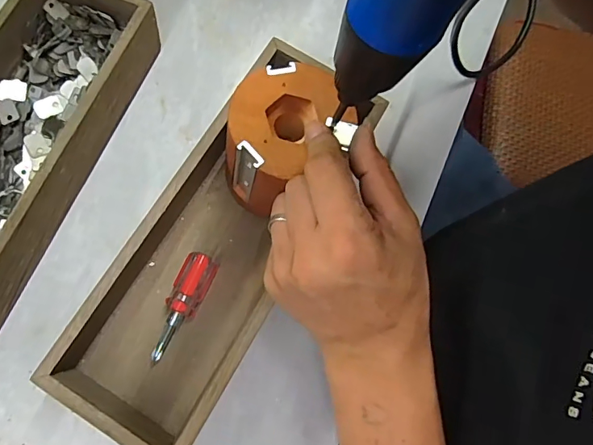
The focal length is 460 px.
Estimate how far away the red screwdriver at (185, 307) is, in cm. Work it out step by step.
Edge pixels: (207, 255), (152, 366)
Physical size across the view: about 8.9 cm
Size in pixels = sqrt((207 - 152)^2 + (366 - 255)^2) = 124 px
Distance = focal length * physical size / size in pixels = 460 * 8.9 / 124 = 33.0 cm
